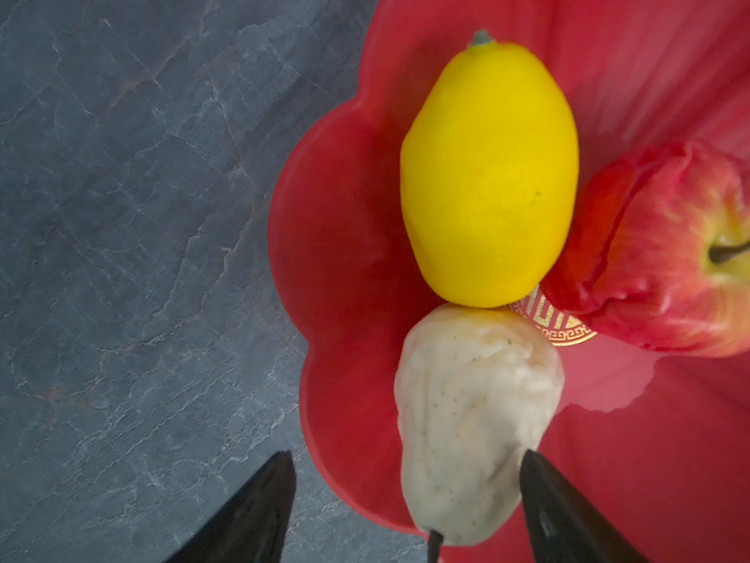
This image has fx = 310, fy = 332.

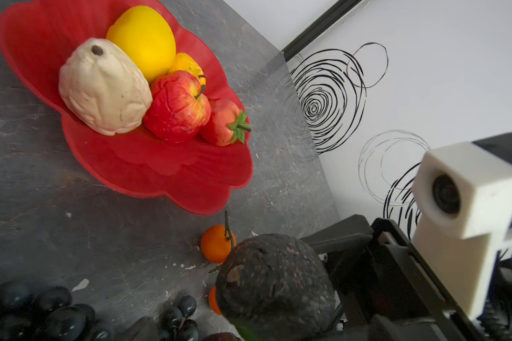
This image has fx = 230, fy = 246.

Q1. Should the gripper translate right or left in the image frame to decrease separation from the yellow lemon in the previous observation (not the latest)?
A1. right

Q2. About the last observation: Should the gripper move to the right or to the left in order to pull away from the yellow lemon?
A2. right

